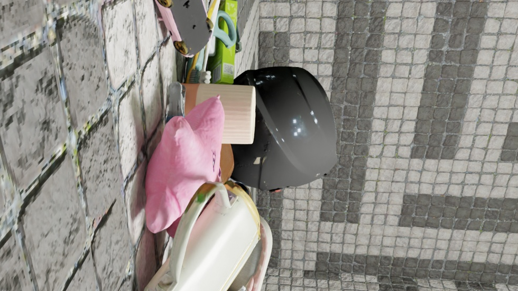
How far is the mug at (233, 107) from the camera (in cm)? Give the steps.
Edges: (185, 113), (255, 113)
Real size ≈ 9.7 cm
Apparent size = 255 - 185 = 70 px
Focal length ≈ 490 px
Distance from the camera = focal length × real size / apparent size = 490 × 9.7 / 70 = 67.9 cm
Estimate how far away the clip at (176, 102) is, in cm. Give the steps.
Edges: (177, 81), (166, 122)
Real size ≈ 5.4 cm
Apparent size = √((177 - 166)² + (122 - 81)²) = 42 px
Distance from the camera = focal length × real size / apparent size = 490 × 5.4 / 42 = 63.0 cm
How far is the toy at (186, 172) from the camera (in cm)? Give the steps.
Edges: (218, 96), (152, 232)
Real size ≈ 17.0 cm
Apparent size = √((218 - 152)² + (232 - 96)²) = 151 px
Distance from the camera = focal length × real size / apparent size = 490 × 17.0 / 151 = 55.2 cm
